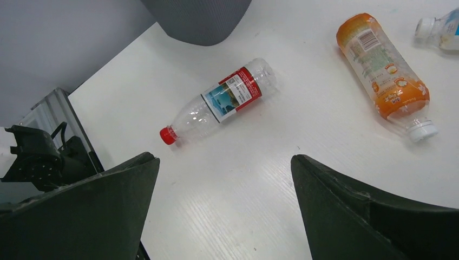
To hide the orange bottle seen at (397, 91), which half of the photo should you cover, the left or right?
right
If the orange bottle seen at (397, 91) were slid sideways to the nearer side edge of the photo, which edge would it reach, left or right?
right
